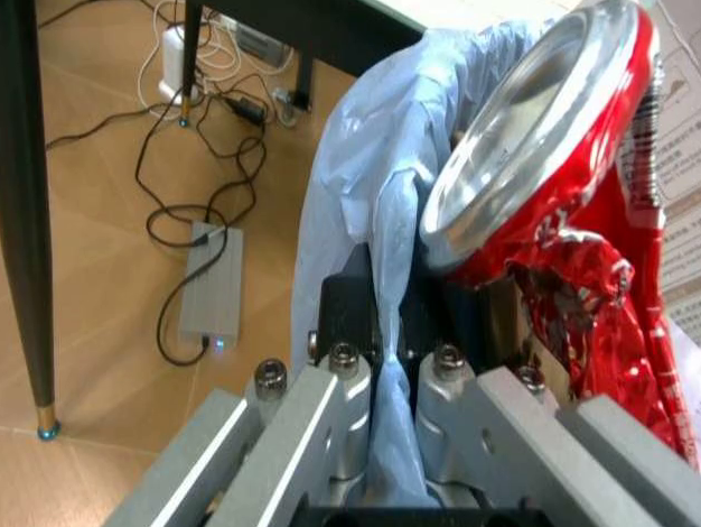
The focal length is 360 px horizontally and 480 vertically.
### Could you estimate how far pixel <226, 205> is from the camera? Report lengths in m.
1.070

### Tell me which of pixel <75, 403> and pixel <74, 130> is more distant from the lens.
pixel <74, 130>

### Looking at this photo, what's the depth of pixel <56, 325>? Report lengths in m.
0.758

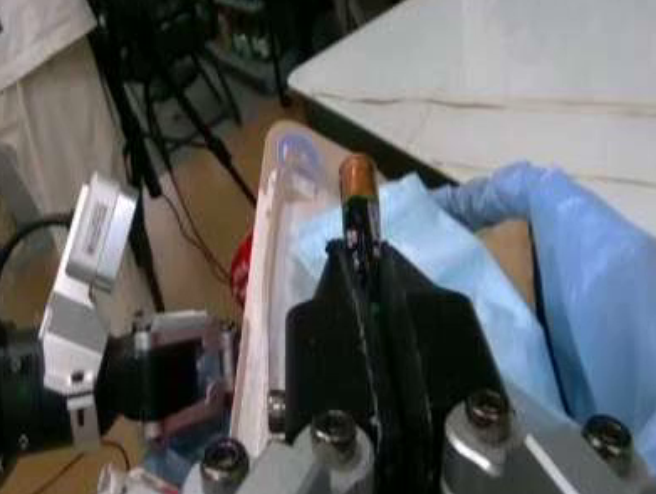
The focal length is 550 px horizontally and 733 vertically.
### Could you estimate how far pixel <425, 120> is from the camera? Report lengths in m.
0.503

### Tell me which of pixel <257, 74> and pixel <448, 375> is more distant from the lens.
pixel <257, 74>

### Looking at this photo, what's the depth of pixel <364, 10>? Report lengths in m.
2.064

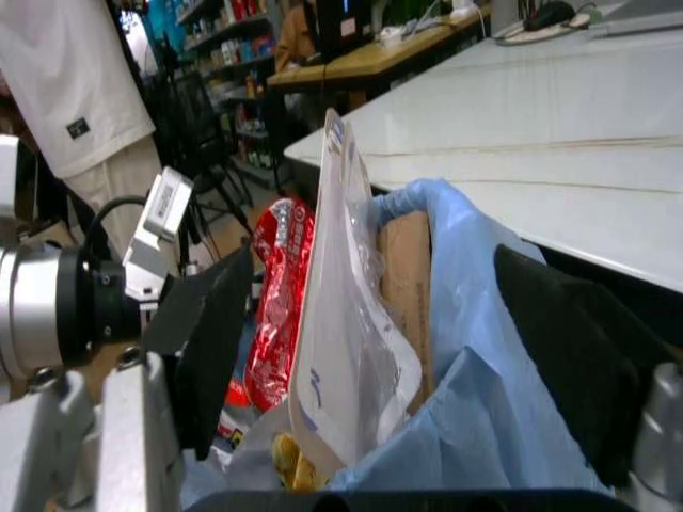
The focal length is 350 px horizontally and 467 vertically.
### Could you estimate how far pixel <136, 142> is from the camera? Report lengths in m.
1.022

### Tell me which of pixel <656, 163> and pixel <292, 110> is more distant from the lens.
pixel <292, 110>

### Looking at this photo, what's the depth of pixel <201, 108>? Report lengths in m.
3.292

